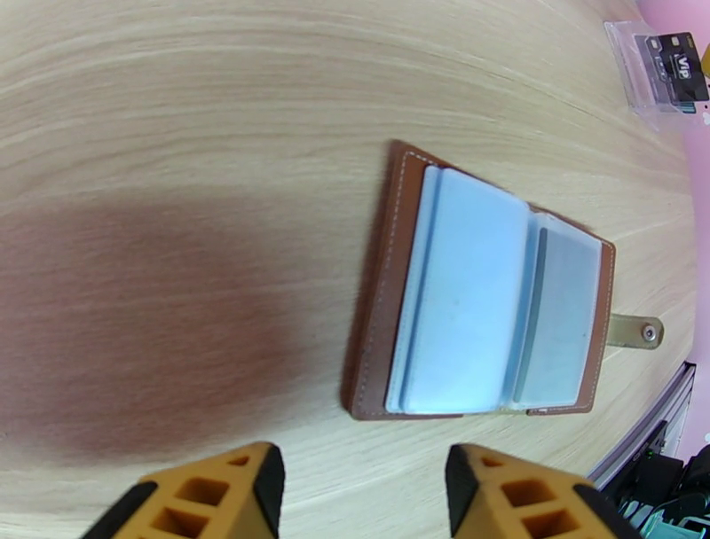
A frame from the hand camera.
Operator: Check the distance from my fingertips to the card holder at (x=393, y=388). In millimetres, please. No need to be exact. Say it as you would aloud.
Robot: forty-four millimetres
